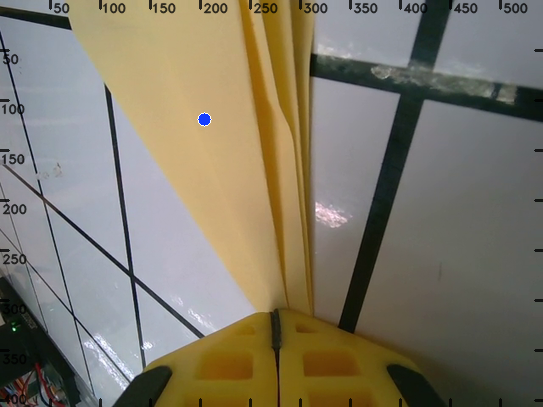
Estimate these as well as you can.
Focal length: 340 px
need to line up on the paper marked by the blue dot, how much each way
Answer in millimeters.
Aiming the tool tip at the paper marked by the blue dot without moving forward requires 18 mm to the left and 56 mm up.
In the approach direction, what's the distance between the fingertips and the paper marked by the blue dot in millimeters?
Along the tool axis, the paper marked by the blue dot sits beyond the tool tip by 12 mm.
